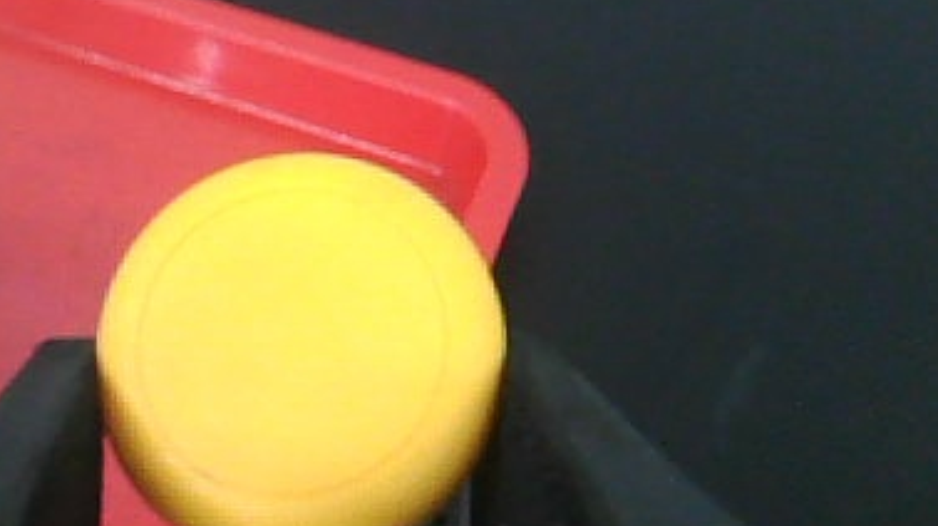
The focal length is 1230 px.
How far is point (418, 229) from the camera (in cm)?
11.9
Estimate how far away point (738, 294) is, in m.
0.424
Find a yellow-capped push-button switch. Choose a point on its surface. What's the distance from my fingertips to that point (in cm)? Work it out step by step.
Where the fingertips would meet: pixel (291, 429), depth ≈ 12.0 cm
Yellow-capped push-button switch: pixel (301, 323), depth ≈ 11.2 cm
Forward = object depth - fingertip depth = 11.2 - 12.0 = -0.8 cm
Right of the fingertips ≈ 0.1 cm
Down from the fingertips ≈ -1.2 cm
Distance = sqrt(forward^2 + right^2 + down^2) = sqrt((-0.8)^2 + 0.1^2 + (-1.2)^2) = 1.4 cm
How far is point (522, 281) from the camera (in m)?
0.426
